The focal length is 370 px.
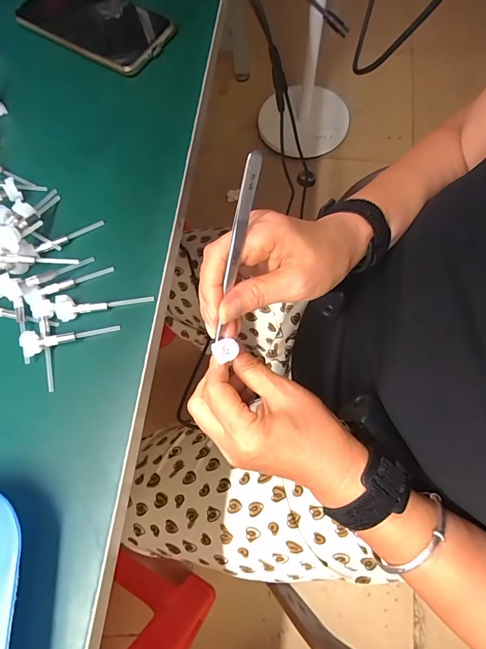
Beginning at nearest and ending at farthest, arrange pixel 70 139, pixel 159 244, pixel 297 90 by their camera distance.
1. pixel 159 244
2. pixel 70 139
3. pixel 297 90

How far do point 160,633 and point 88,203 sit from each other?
732 millimetres

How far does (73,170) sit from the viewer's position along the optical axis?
33.0 centimetres

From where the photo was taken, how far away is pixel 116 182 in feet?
1.052

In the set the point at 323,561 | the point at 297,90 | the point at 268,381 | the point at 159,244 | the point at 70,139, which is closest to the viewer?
the point at 268,381

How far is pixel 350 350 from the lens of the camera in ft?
1.195

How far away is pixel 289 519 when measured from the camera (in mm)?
411

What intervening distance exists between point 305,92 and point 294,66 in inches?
3.61

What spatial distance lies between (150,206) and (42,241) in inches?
3.58

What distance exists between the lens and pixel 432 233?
0.289 meters

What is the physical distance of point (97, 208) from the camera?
311mm

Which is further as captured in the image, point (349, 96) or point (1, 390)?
point (349, 96)

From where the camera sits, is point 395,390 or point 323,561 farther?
point 323,561

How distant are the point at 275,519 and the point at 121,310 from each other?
298 millimetres

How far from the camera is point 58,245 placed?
0.293 meters

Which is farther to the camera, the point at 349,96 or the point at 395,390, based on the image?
the point at 349,96

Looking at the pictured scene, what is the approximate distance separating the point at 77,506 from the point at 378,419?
0.223 m

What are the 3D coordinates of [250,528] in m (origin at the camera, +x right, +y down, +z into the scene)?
(0.009, 0.234, 0.422)

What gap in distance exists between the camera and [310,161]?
1.134 meters

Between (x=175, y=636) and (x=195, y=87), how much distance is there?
0.863 metres

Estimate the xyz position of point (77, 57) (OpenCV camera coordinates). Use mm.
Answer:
(-165, -265, 366)

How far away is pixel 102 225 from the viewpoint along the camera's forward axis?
30.6cm

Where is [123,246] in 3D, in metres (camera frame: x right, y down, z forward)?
(-0.097, -0.063, 0.298)
